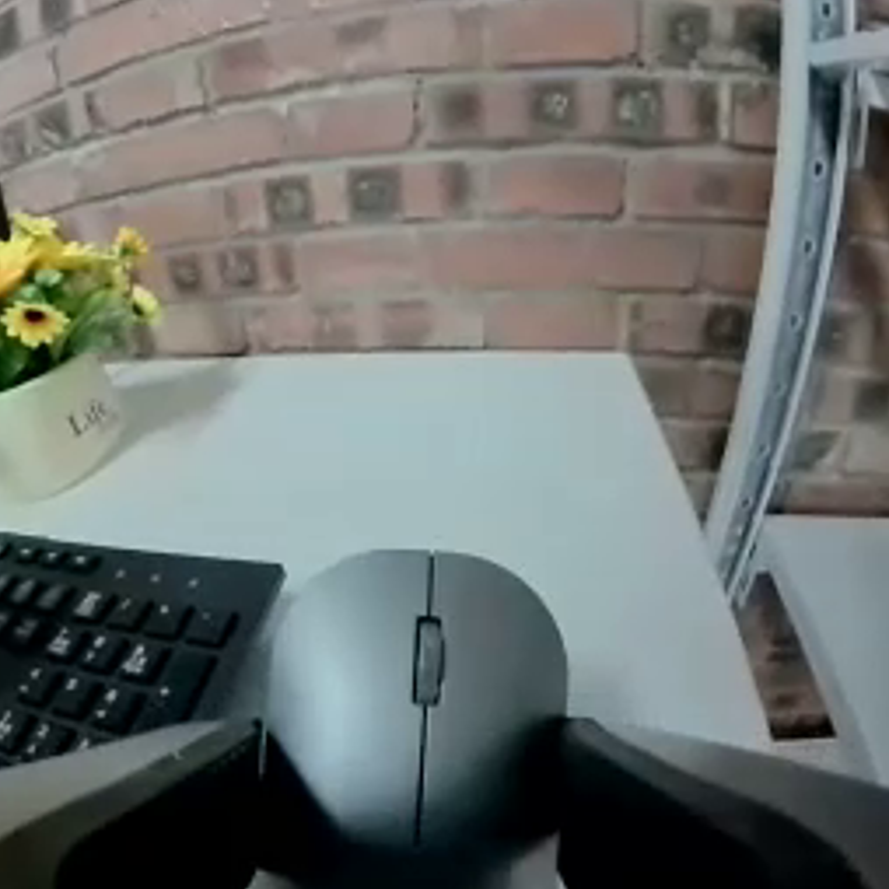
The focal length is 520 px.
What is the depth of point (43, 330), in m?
0.275
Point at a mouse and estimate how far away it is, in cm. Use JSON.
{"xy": [418, 677], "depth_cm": 9.1}
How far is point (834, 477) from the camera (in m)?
0.455
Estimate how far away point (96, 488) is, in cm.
33.3
